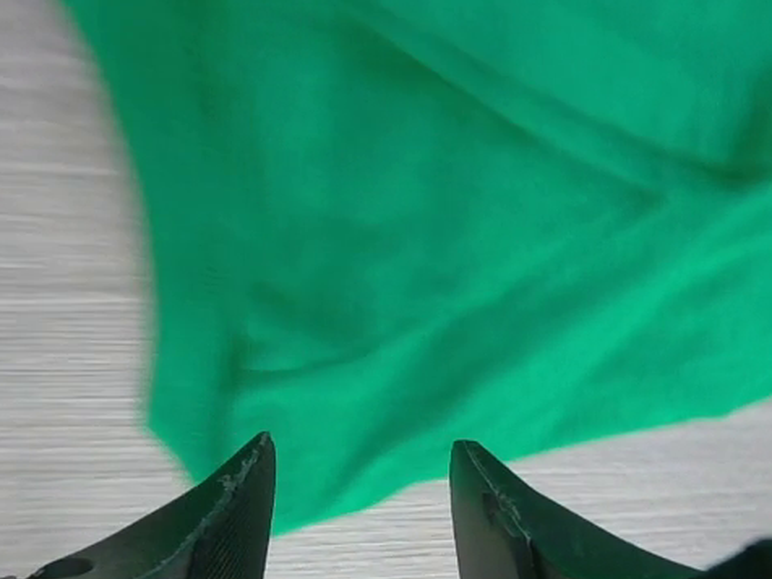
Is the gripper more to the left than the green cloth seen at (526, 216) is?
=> yes
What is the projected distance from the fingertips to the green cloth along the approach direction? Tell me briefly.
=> 6.8cm ahead.
